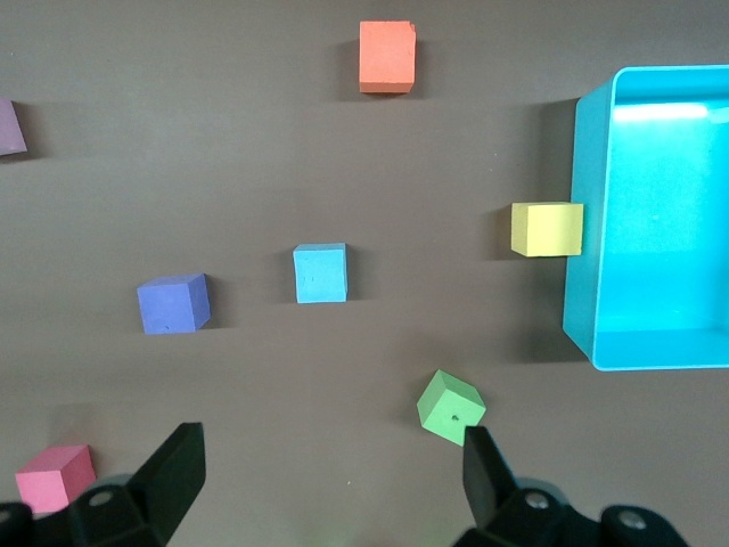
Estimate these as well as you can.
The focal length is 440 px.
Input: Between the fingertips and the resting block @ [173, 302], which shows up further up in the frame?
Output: the resting block @ [173, 302]
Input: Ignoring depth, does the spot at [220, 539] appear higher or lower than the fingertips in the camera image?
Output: lower
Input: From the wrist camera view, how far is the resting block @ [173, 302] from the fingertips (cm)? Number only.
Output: 41.9
